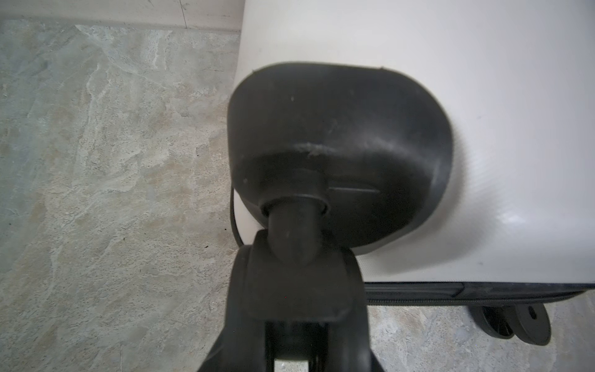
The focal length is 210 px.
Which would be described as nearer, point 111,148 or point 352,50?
point 352,50

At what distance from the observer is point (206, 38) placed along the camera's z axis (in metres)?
0.368

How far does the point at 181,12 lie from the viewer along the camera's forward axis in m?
0.388

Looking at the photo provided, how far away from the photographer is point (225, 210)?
25.8 centimetres

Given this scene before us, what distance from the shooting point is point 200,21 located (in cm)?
38.6

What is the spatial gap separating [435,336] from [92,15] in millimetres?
675

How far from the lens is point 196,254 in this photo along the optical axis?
0.769ft

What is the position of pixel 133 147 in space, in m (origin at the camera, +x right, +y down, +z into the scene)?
(-0.200, -0.061, 0.270)

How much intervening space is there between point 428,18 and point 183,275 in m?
0.259

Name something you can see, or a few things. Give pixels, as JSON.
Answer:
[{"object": "wheel", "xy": [534, 325]}]

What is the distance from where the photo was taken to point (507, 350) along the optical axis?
251 mm

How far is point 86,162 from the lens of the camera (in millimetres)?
254

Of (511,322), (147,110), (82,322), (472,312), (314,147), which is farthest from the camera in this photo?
(147,110)

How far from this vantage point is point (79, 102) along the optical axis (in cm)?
28.3

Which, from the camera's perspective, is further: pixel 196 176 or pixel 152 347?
pixel 196 176

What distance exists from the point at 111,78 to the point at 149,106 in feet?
0.252

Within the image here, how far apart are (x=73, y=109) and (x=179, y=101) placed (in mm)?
131

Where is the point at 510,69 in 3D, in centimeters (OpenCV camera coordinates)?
(7.1, -3.8, 6.7)
